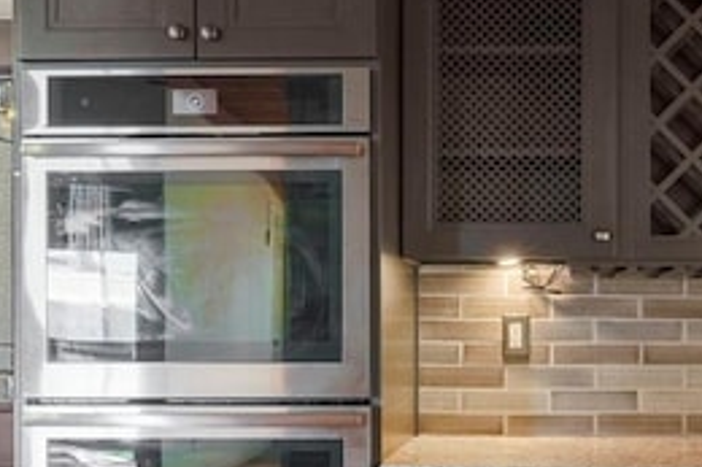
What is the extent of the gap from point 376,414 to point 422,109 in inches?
29.8

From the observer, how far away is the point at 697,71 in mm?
2481

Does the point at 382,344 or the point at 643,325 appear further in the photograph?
the point at 643,325

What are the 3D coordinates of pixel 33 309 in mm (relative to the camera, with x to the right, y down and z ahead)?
(-684, 177, 2394)

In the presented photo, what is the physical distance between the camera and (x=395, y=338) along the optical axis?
2446 millimetres

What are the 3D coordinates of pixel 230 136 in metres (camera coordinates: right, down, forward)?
(-0.25, -0.20, 2.32)

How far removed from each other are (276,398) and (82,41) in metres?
0.90

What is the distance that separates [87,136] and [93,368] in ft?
1.67

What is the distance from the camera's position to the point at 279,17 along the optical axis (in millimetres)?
2364

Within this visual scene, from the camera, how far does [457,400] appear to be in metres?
2.75

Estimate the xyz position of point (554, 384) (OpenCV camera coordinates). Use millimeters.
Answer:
(556, 413, 2706)

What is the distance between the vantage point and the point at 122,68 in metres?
2.42

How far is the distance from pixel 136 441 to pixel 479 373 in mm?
937

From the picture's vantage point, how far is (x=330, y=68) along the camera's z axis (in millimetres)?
2319

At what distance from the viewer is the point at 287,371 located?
88.5 inches

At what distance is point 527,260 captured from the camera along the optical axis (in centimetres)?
247

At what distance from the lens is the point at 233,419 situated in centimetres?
224

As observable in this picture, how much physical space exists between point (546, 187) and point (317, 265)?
630 millimetres

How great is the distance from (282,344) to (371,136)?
1.63 ft
